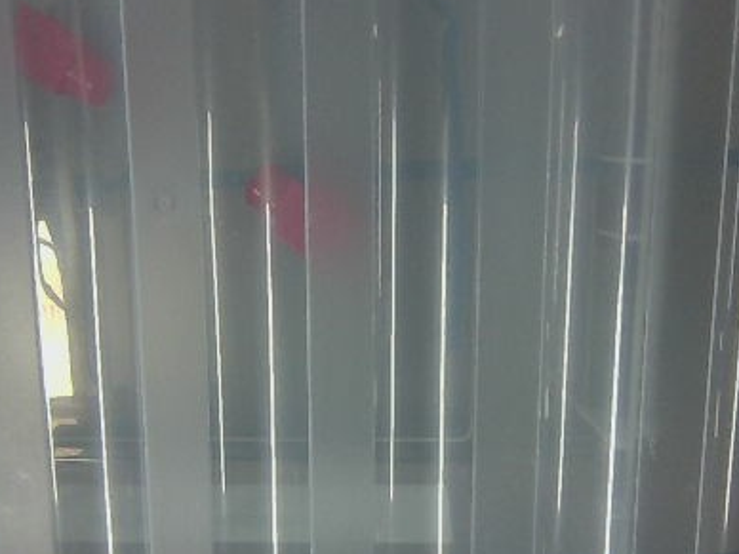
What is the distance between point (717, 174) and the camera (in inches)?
11.93

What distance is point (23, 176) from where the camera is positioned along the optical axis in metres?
0.319

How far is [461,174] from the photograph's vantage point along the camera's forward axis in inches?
12.32

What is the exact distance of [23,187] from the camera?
32.0 centimetres

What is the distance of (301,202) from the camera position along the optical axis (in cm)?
31.8

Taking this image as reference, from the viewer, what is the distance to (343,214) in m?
0.318
